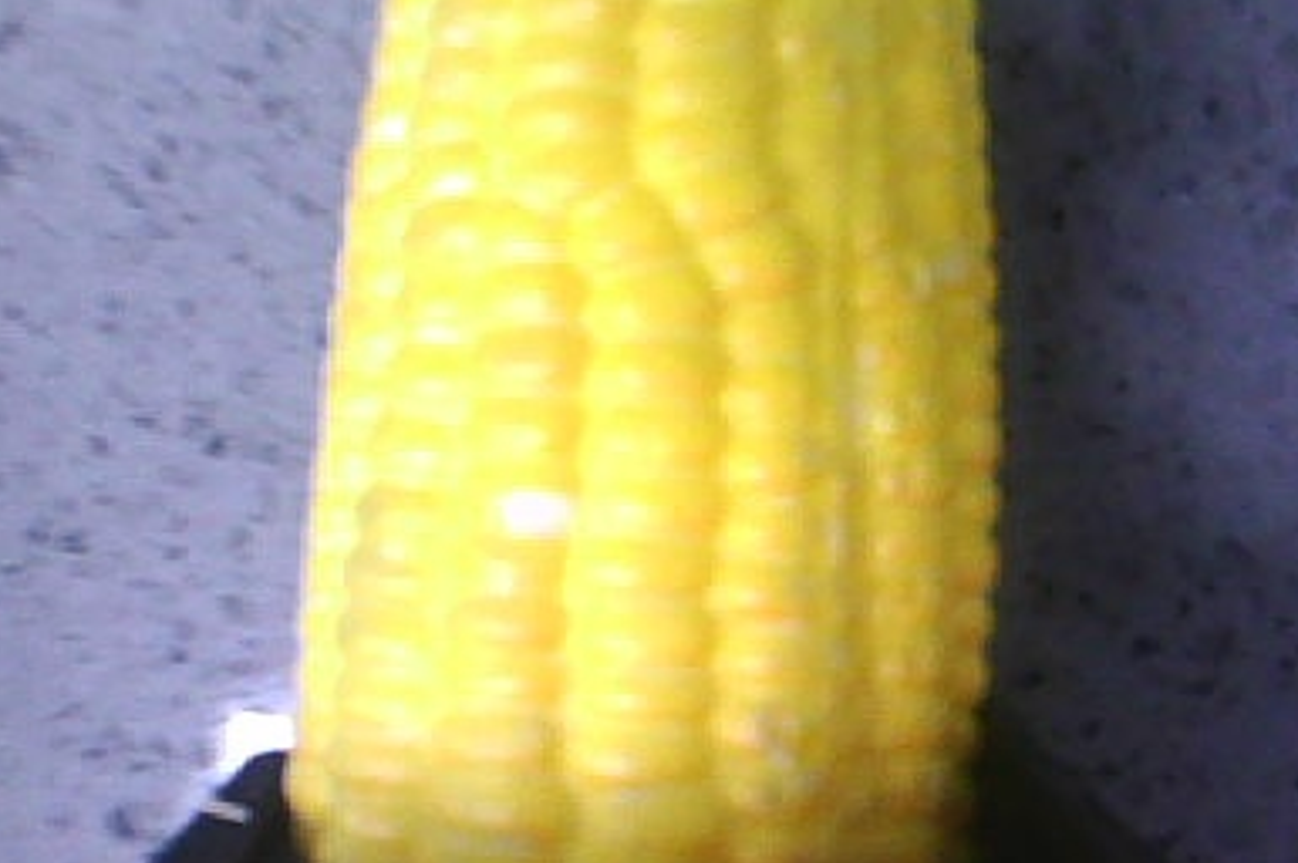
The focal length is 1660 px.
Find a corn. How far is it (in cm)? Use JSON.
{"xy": [655, 537], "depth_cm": 9.2}
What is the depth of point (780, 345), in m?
0.095
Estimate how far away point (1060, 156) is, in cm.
14.2
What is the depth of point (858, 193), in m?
0.100
